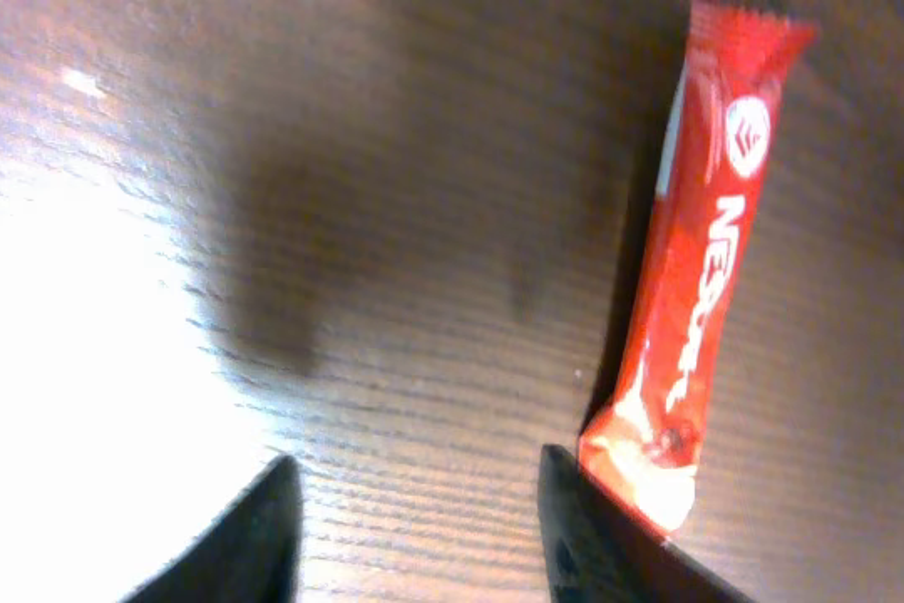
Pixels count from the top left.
1. Does the red sachet lie on the left-hand or right-hand side of the gripper?
Right, as far as I can tell.
2. Along the approach axis only, how far from the fingertips to the red sachet? Roughly is fine.
3 cm in the pointing direction.
